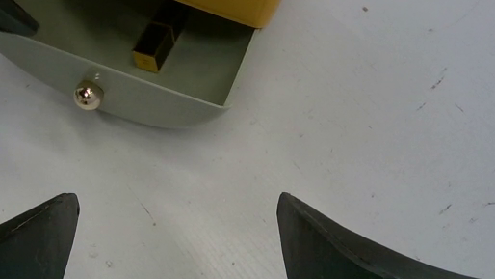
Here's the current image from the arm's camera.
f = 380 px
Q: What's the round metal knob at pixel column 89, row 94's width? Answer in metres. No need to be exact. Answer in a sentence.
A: The true width of the round metal knob at pixel column 89, row 94 is 0.02 metres.
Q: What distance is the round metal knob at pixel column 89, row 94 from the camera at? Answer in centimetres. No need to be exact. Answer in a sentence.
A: Measured from the camera, the round metal knob at pixel column 89, row 94 is 29 centimetres away.
